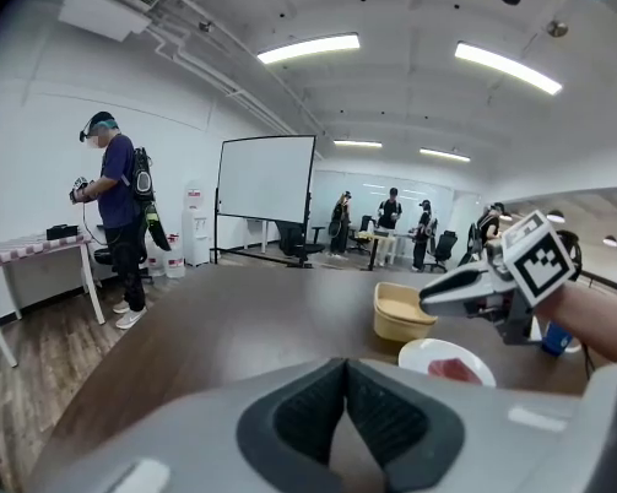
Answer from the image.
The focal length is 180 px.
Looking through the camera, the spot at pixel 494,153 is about 3.79 metres away.
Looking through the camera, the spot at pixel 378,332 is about 0.30 metres away.
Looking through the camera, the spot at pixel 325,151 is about 5.93 metres away.
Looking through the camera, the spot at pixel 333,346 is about 0.27 metres away.
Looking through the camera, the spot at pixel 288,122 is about 4.55 metres away.
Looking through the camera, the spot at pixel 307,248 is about 2.81 metres away.
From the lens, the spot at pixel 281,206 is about 2.07 metres away.
